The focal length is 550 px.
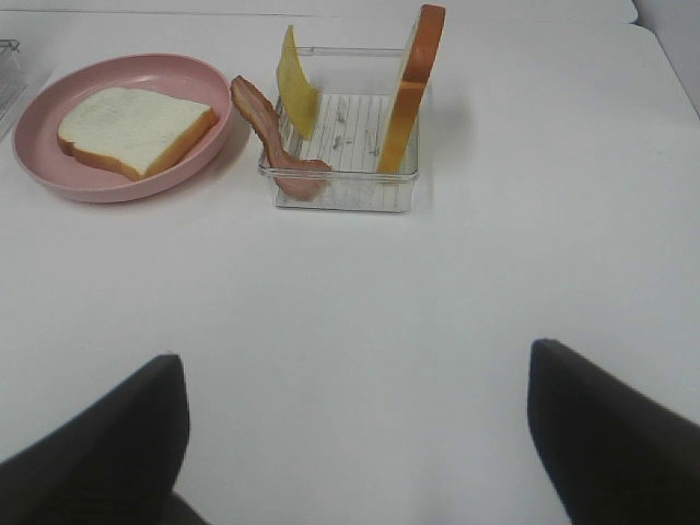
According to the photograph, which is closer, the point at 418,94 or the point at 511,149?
the point at 418,94

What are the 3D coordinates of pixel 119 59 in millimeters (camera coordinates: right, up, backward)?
(-245, 195, -589)

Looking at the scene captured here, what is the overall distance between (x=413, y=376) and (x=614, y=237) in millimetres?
211

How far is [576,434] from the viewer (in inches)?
3.91

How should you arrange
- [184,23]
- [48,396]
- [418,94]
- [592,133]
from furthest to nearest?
[184,23] → [592,133] → [418,94] → [48,396]

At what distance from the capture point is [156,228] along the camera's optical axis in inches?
18.63

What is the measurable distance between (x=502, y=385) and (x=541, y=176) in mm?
215

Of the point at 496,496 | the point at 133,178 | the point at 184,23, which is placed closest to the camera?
the point at 496,496

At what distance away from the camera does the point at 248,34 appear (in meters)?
0.67

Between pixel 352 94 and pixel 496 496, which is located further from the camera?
pixel 352 94

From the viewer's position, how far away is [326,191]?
464 mm

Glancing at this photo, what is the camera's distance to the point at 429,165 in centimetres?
51.3

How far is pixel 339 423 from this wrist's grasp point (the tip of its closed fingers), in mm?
252

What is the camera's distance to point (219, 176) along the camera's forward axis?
0.51 m

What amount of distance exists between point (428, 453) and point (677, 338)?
19.9 cm

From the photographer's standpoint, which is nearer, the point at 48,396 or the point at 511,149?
the point at 48,396

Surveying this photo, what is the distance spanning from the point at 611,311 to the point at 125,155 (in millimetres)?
426

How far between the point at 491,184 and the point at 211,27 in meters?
0.41

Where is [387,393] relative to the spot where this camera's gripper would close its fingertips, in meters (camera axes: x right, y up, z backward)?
(0.025, -0.071, -0.249)

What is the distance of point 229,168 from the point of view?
1.705 ft

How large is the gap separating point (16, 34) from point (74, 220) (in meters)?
0.36

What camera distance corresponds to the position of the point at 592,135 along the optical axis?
0.53 meters

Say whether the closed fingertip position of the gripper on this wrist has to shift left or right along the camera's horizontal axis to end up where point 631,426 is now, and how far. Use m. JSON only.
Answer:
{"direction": "right", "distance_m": 0.042}

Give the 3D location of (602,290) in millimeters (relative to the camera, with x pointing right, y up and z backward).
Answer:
(191, -37, -418)

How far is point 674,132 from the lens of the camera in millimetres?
534

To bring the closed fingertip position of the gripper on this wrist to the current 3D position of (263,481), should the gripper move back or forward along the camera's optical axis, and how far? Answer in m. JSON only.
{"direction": "forward", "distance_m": 0.215}

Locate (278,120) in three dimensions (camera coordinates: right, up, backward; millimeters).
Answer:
(-63, 107, -483)
